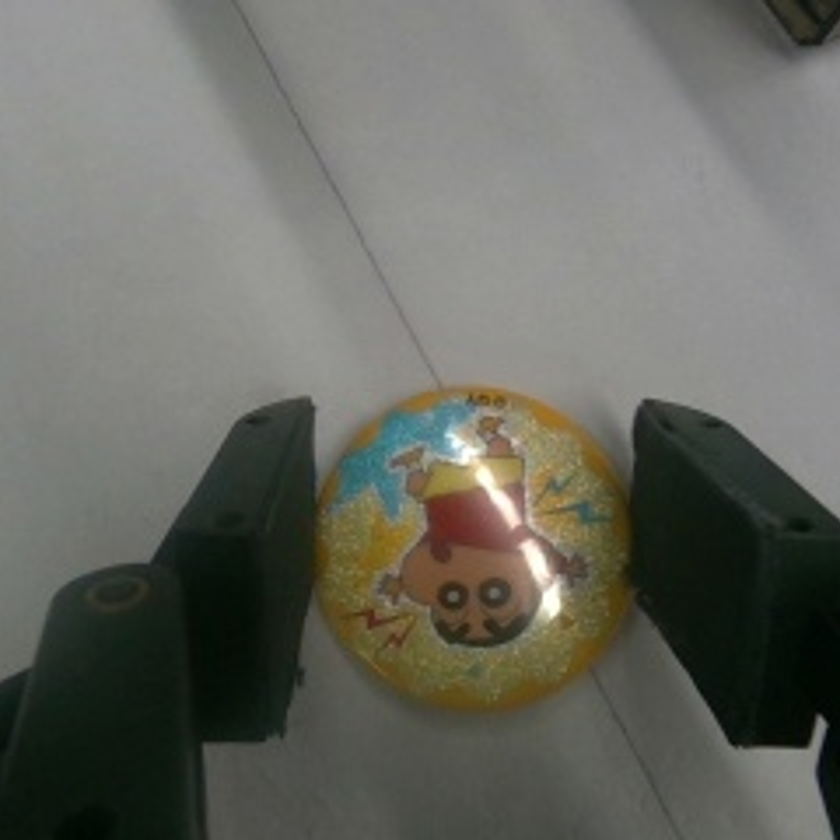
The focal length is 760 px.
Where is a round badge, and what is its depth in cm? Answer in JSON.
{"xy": [474, 530], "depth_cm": 8.7}
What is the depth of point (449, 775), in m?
0.102
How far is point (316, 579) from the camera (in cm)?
9.6
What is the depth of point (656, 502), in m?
0.084
